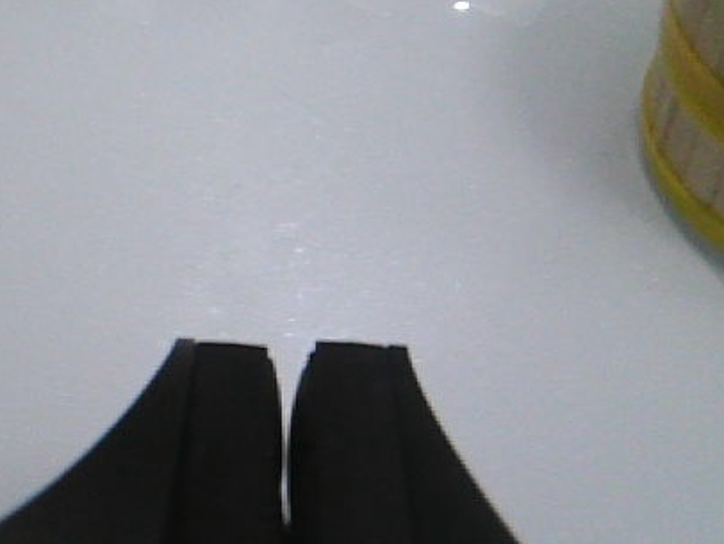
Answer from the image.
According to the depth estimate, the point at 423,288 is 396 mm from the camera.
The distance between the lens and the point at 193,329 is 387 mm.
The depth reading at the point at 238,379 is 106 mm.
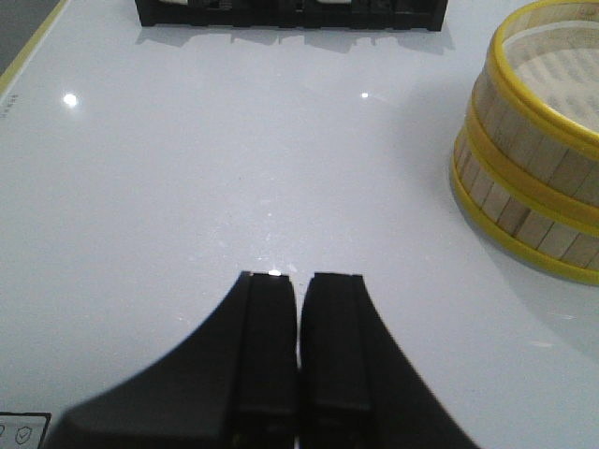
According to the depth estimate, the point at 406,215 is 410 mm from the camera.
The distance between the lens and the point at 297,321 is 97 mm.
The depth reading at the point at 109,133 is 481 mm.
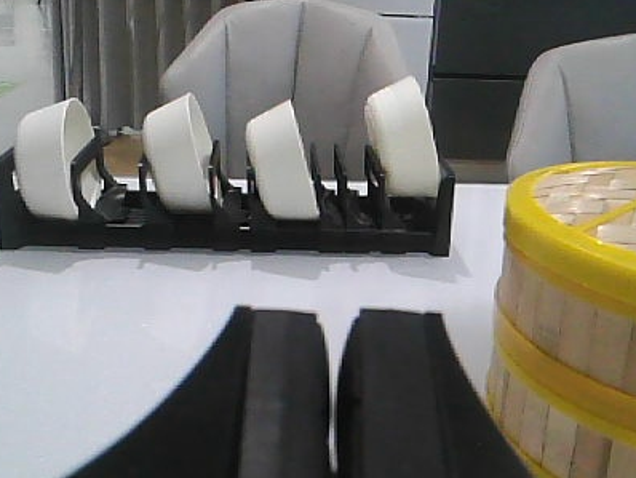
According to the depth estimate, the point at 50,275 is 652 mm from the camera.
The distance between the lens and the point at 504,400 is 446 mm.
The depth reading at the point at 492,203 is 887 mm.
